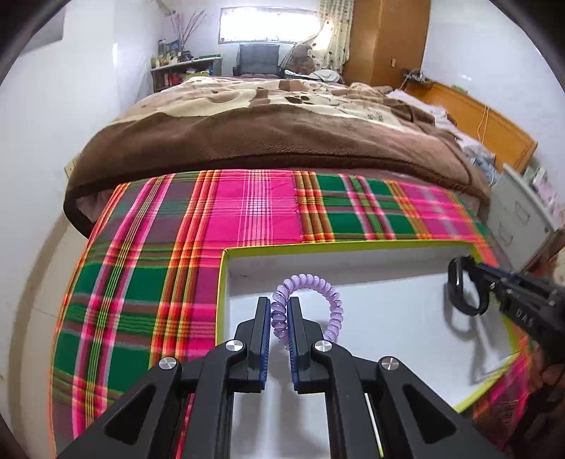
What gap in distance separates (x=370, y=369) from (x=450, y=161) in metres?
0.912

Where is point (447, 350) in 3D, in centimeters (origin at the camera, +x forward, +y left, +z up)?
(13.5, -15.0, -9.3)

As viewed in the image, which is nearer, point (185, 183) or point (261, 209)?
point (261, 209)

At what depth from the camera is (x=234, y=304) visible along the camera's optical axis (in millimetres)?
159

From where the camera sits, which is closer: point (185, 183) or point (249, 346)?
point (249, 346)

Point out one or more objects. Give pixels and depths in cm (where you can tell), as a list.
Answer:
- black wristband (455, 282): 15.0 cm
- purple spiral coil bracelet (318, 280)
- brown blanket (265, 141): 52.1 cm

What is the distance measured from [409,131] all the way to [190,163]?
0.889 metres

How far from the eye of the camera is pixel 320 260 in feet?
0.558

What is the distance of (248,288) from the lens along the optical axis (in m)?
0.167

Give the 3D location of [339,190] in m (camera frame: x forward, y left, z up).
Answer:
(0.265, -0.077, 0.073)

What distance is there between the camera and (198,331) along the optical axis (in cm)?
14.3

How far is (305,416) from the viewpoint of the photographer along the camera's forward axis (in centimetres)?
10.9

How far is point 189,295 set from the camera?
0.161 meters

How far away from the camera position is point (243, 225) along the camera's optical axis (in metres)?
0.215

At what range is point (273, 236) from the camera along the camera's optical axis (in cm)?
20.8

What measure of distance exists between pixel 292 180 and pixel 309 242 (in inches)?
4.02

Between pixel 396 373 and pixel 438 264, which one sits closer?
pixel 396 373

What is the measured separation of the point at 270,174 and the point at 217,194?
0.250 ft
